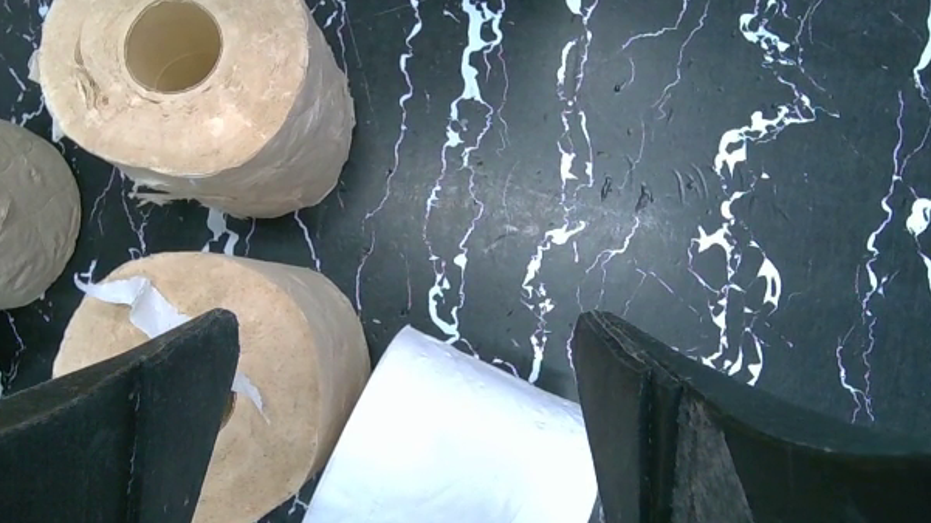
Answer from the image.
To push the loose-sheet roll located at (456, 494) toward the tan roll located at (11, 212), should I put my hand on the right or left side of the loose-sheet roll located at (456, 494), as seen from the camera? right
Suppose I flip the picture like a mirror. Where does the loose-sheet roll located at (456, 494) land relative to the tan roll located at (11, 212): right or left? left
